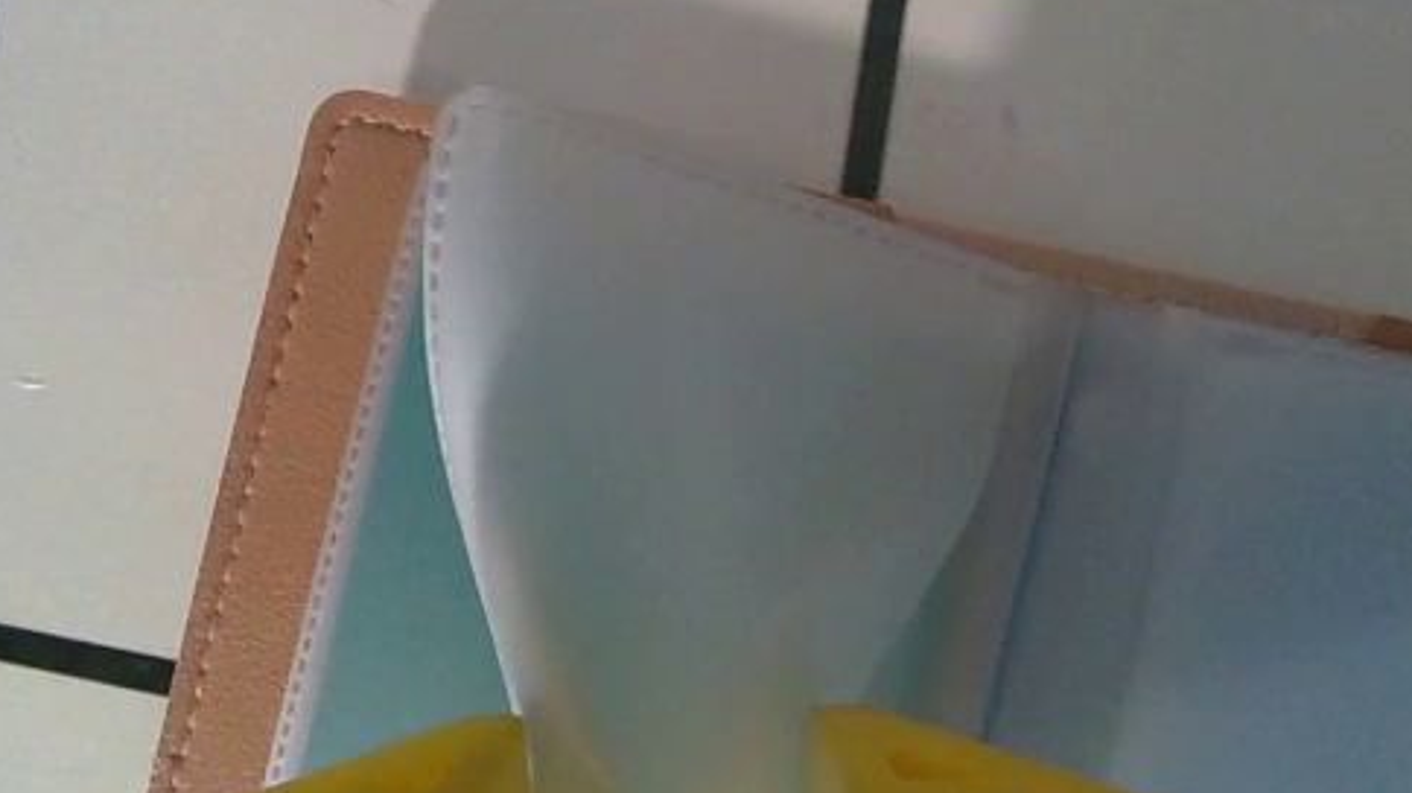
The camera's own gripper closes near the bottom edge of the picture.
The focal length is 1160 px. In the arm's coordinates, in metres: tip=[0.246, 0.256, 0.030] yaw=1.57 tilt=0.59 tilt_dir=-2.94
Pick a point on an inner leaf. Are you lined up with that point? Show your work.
Inner leaf: at (698, 456)
Where the gripper would land: (680, 742)
Error right in the picture: about 0.002 m
Error up in the picture: about 0.026 m
Picture right, in the arm's axes = (cos(yaw), sin(yaw)) = (cos(1.57), sin(1.57)) = (0.001, 1.000)
Picture up, in the arm's axes = (-sin(yaw), cos(yaw)) = (-1.000, 0.001)
Move = error right * picture right + error up * picture up = 0.002 * (0.001, 1.000) + 0.026 * (-1.000, 0.001) = (-0.026, 0.002) m
Target = tip + move = (0.246, 0.256) + (-0.026, 0.002) = (0.220, 0.258) m
Length of the move = sqrt((-0.026)^2 + 0.002^2) = 0.026 m
Lined up (within 0.02 m)? 0.026 >= 0.02, so no
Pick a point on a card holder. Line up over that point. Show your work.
Card holder: at (249, 514)
Where the gripper would land: (680, 742)
Error right in the picture: about -0.045 m
Error up in the picture: about 0.020 m
Picture right, in the arm's axes = (cos(yaw), sin(yaw)) = (cos(1.57), sin(1.57)) = (0.001, 1.000)
Picture up, in the arm's axes = (-sin(yaw), cos(yaw)) = (-1.000, 0.001)
Move = error right * picture right + error up * picture up = -0.045 * (0.001, 1.000) + 0.020 * (-1.000, 0.001) = (-0.020, -0.045) m
Target = tip + move = (0.246, 0.256) + (-0.020, -0.045) = (0.226, 0.211) m
Length of the move = sqrt((-0.020)^2 + (-0.045)^2) = 0.049 m
Lined up already (within 0.02 m)? 0.049 >= 0.02, so no
